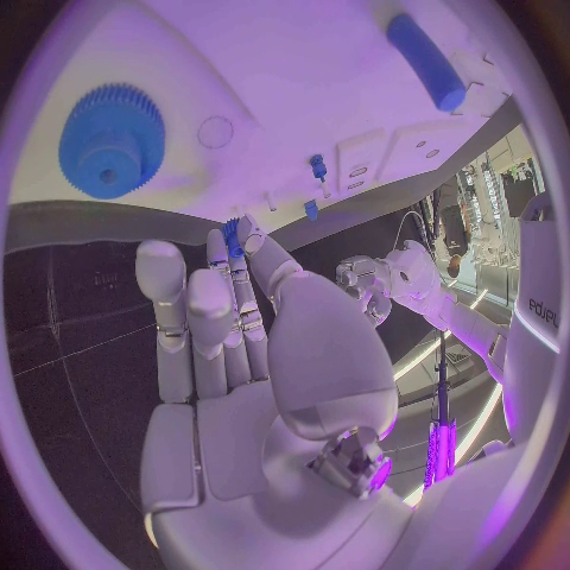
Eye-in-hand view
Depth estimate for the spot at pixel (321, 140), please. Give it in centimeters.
11.7 cm
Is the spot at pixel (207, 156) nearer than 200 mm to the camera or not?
Yep
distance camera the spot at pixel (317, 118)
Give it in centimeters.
9.0 cm
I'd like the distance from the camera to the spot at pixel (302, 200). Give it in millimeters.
239 mm
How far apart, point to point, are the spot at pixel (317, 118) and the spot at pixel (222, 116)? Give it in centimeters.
6.5 cm
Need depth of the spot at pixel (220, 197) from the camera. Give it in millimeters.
156 mm
